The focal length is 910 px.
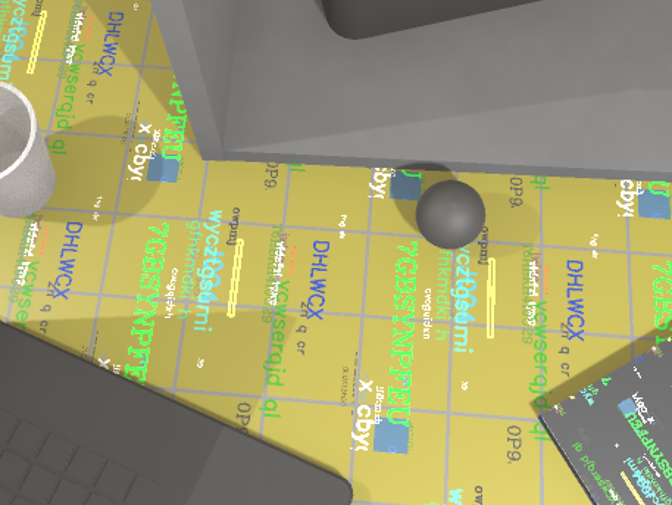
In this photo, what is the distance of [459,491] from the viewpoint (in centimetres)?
53.1

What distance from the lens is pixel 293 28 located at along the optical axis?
614 mm

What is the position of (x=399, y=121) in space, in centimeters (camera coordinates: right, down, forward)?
(4.1, -8.5, 59.1)

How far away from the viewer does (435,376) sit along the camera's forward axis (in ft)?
1.813

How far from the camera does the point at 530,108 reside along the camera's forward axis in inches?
23.38

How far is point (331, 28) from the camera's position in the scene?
0.613 metres

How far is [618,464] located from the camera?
525 millimetres

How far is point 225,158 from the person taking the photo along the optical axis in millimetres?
595

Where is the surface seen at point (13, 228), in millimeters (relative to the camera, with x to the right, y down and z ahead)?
(-207, -15, 583)

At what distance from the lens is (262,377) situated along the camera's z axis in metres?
0.552

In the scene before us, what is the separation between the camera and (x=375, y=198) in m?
0.590
